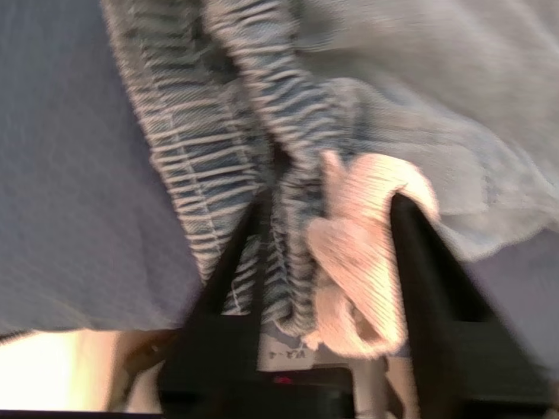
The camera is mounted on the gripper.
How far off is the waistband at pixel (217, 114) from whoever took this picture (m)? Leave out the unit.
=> 0.176
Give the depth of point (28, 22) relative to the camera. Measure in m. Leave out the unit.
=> 0.165
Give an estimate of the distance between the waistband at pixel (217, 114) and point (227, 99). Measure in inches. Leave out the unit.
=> 0.3
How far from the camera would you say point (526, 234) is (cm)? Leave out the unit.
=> 29.0
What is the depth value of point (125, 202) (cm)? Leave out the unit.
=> 19.4
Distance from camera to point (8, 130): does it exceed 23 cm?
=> No.
